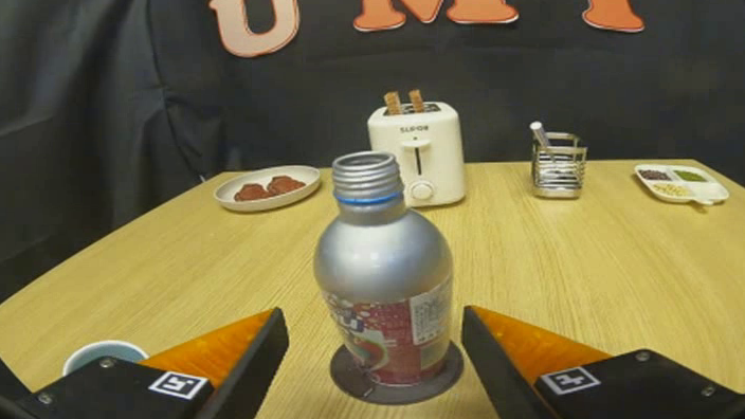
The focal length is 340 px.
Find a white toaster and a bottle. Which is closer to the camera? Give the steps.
White toaster: at (418, 150), depth ≈ 51.2 cm
Bottle: at (383, 281), depth ≈ 15.0 cm
Comparison: 15.0 < 51.2
Closer: bottle
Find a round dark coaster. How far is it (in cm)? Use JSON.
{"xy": [399, 394], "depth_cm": 19.5}
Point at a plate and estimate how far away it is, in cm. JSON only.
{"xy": [267, 187], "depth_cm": 72.3}
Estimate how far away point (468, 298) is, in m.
0.32
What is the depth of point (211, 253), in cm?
44.8
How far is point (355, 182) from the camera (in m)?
0.15
